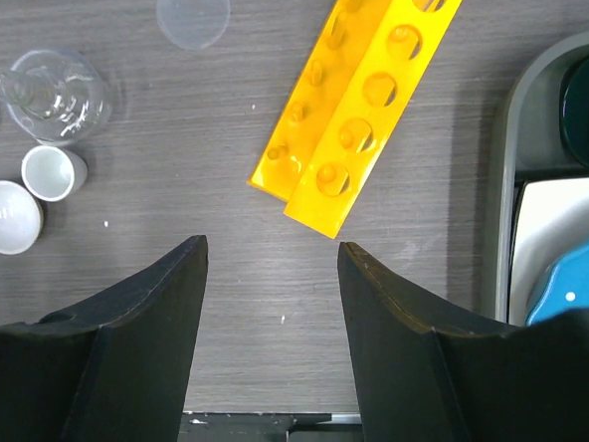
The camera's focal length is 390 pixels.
[INFO] the white dish @ x=5, y=213 approach-axis distance ahead of gripper: 13.2 centimetres.
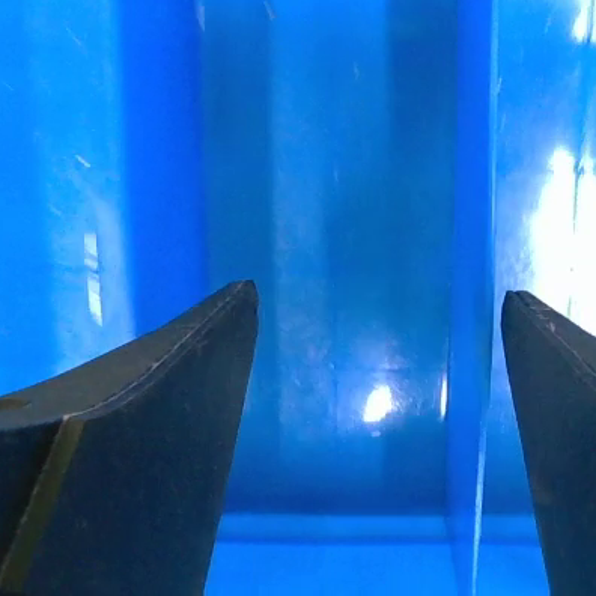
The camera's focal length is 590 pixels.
[INFO] the blue bin @ x=396, y=98 approach-axis distance ahead of gripper: 6.6 centimetres.
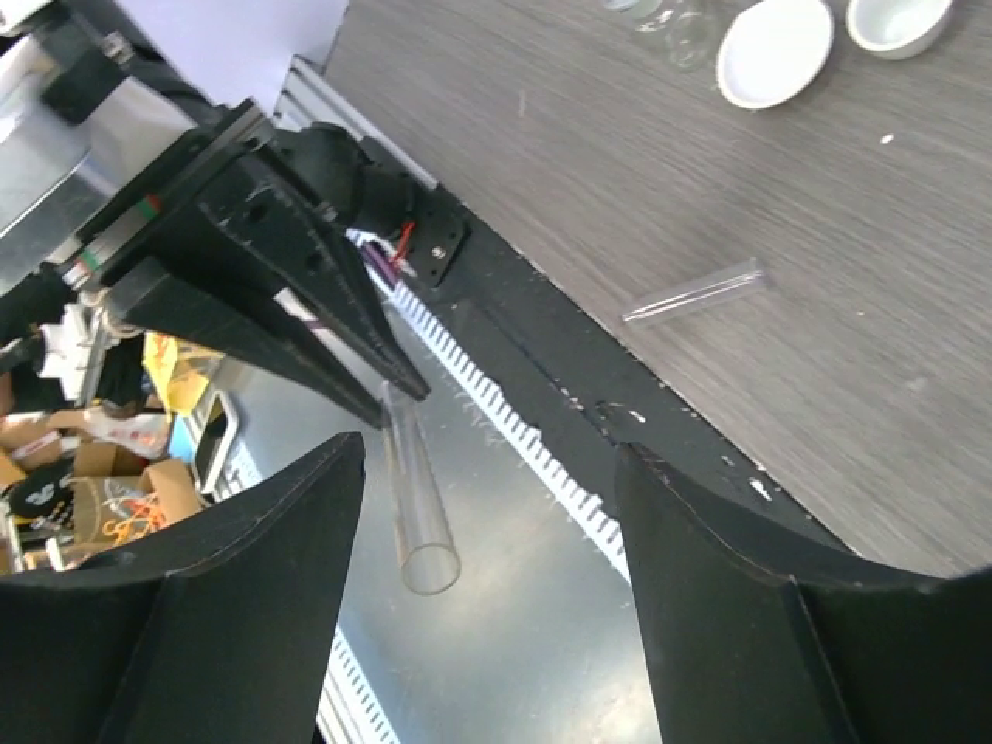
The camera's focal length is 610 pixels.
[INFO] the white dish @ x=777, y=45 approach-axis distance ahead of gripper: 29.4 centimetres.
